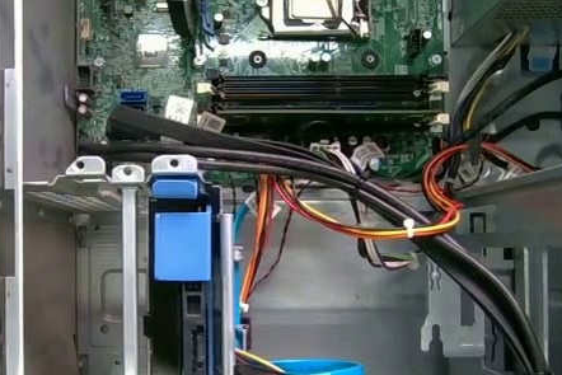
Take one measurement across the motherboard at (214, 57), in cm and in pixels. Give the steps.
Actual size ≈ 24.2 cm
Endpoints: (78, 57), (444, 57)
Apparent size = 444 − 78 = 366 px
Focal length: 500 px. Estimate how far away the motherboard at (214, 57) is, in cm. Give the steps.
Distance from the camera = focal length × actual size ÷ apparent size = 500 × 24.2 ÷ 366 = 33.1 cm
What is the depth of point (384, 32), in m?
0.332
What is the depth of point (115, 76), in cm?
33.2
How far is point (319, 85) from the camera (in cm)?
32.6
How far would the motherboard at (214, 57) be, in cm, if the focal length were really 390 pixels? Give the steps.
Distance from the camera = focal length × actual size ÷ apparent size = 390 × 24.2 ÷ 366 = 25.8 cm
